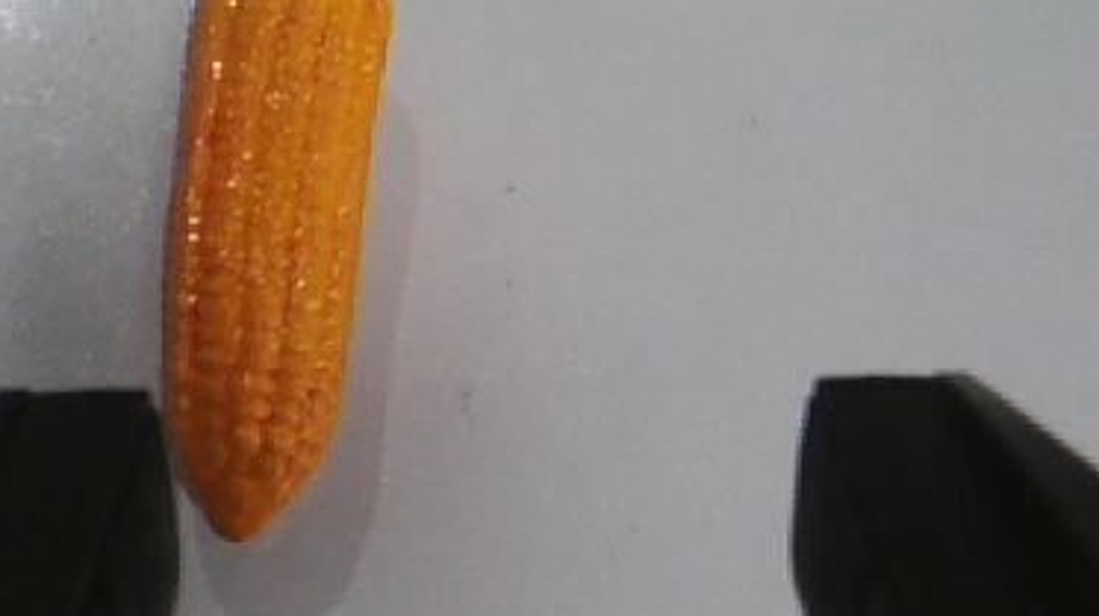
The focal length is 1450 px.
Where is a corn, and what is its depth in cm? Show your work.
Location: (293, 16)
Edges: (169, 219), (356, 243)
Size in pixels = √((356 - 169)² + (243 - 219)²) = 189 px
Physical size ≈ 4.0 cm
Depth = focal length × physical size / size in pixels = 1450 × 4.0 / 189 = 30.7 cm
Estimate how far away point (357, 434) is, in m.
0.325
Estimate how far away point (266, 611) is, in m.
0.306
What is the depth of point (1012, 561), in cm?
9.0
